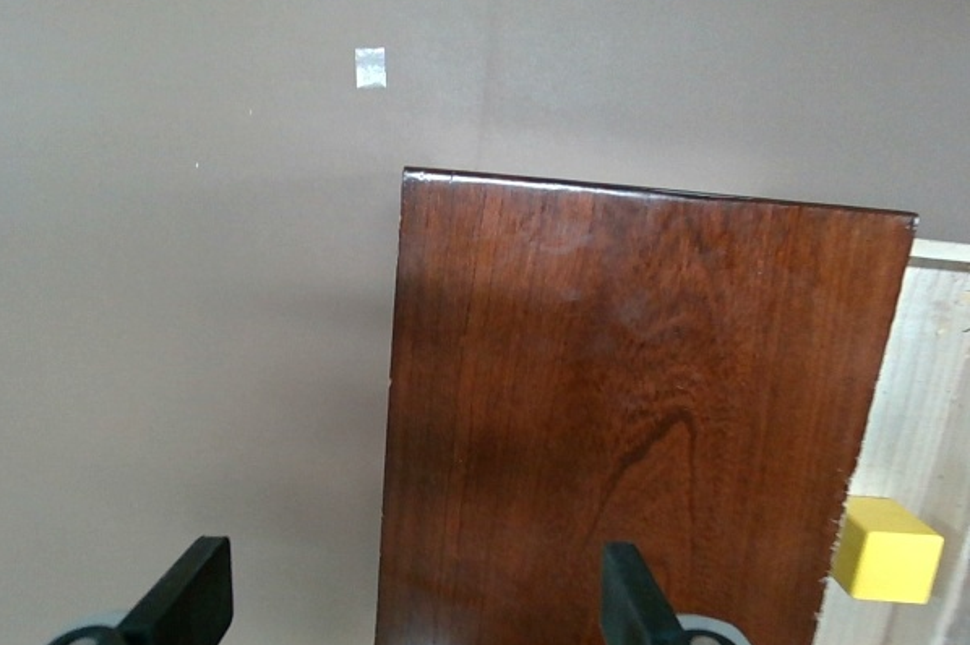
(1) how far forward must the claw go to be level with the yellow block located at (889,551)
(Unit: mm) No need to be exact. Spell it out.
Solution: Two hundred sixteen millimetres.
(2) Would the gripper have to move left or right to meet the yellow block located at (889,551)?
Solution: Right.
